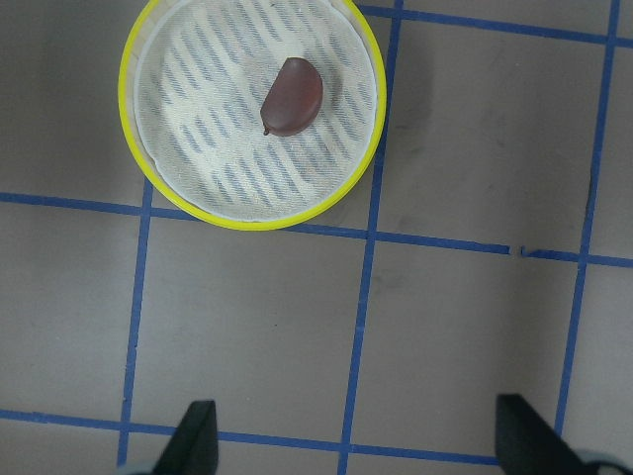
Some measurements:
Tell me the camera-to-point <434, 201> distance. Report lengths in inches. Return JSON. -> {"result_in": 19.7}
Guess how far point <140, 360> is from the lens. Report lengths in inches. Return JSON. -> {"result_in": 19.7}
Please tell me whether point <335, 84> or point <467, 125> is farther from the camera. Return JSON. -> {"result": "point <467, 125>"}
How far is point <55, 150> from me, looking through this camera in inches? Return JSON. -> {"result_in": 19.2}
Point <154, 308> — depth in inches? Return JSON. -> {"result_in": 19.6}
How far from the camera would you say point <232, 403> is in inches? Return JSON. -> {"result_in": 19.9}
